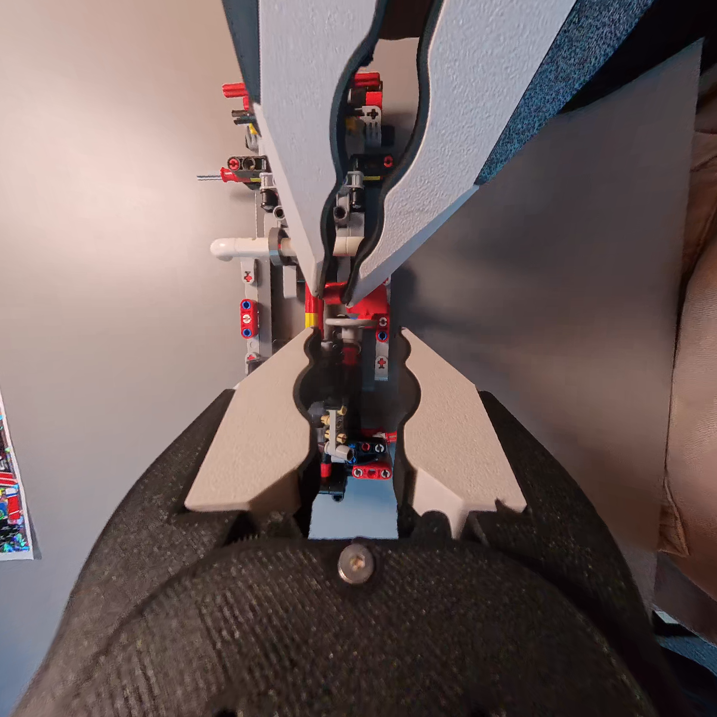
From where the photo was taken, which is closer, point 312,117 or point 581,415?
point 312,117

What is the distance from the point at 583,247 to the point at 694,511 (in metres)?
0.168

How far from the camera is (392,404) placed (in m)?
0.198

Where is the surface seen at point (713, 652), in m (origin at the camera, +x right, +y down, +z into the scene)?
(0.316, 0.262, 0.268)

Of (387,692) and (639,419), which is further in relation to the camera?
(639,419)

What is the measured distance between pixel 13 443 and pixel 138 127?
24.1 cm

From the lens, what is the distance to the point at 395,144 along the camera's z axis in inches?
6.91

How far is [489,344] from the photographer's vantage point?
188 millimetres

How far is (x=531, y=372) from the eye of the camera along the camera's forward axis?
18.8 cm

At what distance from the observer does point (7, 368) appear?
216 mm

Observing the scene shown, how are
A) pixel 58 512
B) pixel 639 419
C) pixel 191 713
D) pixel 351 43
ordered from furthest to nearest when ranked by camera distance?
1. pixel 58 512
2. pixel 639 419
3. pixel 351 43
4. pixel 191 713

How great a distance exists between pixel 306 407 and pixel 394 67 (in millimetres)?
196

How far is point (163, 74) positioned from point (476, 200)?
20.0cm

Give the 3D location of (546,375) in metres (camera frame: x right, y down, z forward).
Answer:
(0.117, 0.010, 0.188)

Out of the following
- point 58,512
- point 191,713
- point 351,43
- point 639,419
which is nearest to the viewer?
point 191,713

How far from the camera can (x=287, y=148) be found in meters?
0.082

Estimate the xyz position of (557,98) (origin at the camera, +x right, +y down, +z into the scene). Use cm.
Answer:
(4.6, -6.0, 7.0)

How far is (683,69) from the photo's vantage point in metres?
0.159

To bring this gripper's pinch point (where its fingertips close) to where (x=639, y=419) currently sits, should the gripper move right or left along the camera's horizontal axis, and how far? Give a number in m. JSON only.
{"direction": "right", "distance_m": 0.174}

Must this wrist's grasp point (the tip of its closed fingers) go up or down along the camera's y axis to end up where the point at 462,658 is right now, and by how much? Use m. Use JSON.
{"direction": "down", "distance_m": 0.055}

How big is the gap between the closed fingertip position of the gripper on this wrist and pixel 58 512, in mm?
276

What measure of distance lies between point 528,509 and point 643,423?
18.8 cm

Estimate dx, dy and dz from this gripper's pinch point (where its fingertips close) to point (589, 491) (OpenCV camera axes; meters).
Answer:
(0.150, 0.101, 0.043)

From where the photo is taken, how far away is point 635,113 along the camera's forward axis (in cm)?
16.3

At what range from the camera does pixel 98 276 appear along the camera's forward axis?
201mm

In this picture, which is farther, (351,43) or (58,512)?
(58,512)

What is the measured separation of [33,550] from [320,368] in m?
0.292
